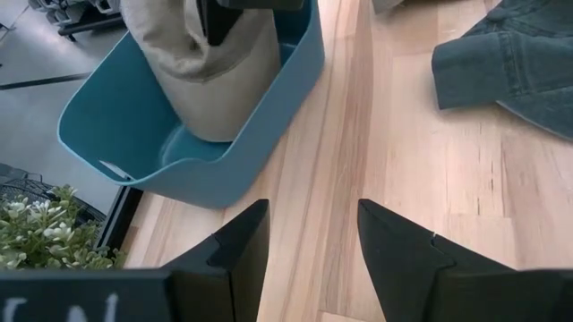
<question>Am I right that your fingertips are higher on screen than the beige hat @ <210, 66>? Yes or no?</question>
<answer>No.</answer>
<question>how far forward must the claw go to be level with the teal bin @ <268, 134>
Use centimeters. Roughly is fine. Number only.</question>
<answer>19</answer>
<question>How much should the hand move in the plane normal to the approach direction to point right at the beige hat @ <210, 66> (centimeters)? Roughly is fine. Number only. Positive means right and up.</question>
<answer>(-8, 5)</answer>
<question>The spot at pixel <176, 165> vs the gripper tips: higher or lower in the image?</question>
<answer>Higher.</answer>
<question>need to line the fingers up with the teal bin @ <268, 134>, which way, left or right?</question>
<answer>left</answer>
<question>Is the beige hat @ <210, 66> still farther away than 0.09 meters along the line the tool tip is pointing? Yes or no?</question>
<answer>Yes.</answer>
